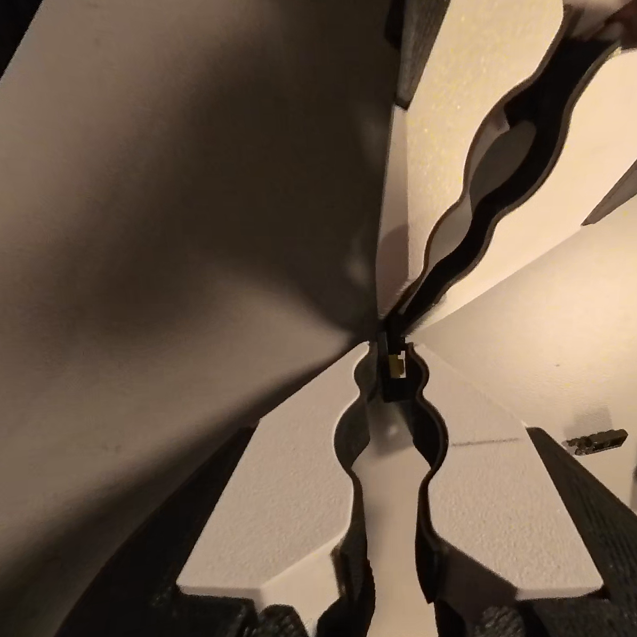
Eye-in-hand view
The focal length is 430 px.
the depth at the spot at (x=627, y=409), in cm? The depth is 15.2 centimetres.
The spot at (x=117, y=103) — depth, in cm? Somewhere near 17.7 centimetres.
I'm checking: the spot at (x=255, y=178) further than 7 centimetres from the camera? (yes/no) yes
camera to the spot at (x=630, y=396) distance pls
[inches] The camera is 6.0 inches from the spot at (x=630, y=396).
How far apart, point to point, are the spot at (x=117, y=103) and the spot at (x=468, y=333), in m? I'd say 0.148 metres.
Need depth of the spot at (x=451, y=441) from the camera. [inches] Somewhere near 3.4 inches.
